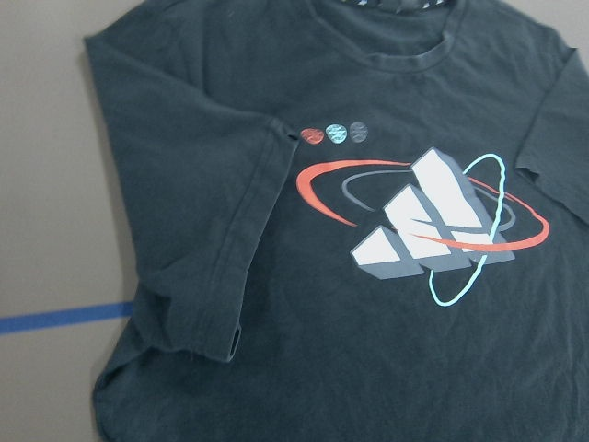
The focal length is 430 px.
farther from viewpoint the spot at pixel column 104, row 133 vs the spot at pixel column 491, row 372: The spot at pixel column 491, row 372
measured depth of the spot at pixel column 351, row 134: 36.9 centimetres
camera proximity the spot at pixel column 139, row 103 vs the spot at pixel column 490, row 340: The spot at pixel column 139, row 103
